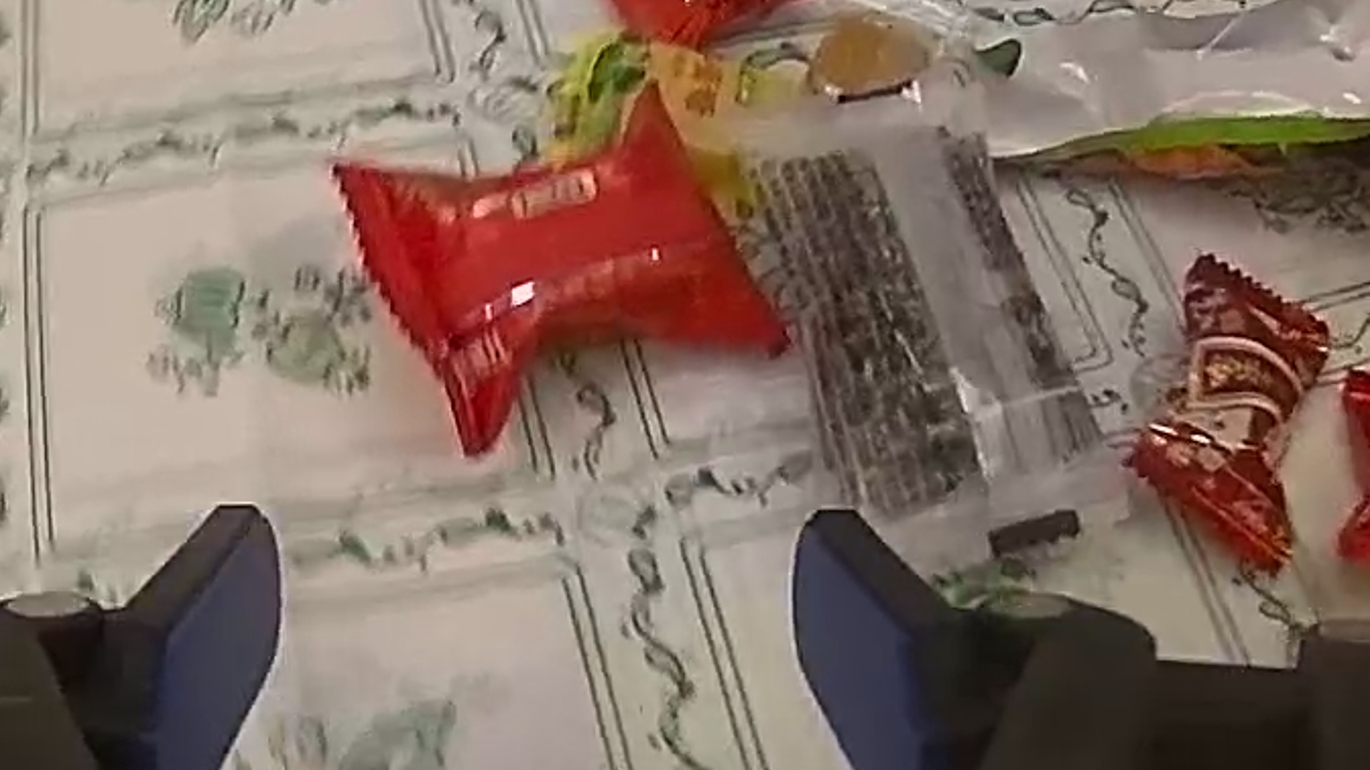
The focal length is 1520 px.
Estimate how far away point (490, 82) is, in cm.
29.4
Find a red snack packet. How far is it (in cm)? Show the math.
Location: (515, 265)
Endpoints: (392, 314), (712, 203)
Apparent span = √((712 − 392)² + (314 − 203)²) = 339 px
Real span ≈ 5.5 cm
Distance from the camera = focal length × real span ÷ apparent span = 1520 × 5.5 ÷ 339 = 24.7 cm
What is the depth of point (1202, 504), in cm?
22.5
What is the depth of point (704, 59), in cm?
28.5
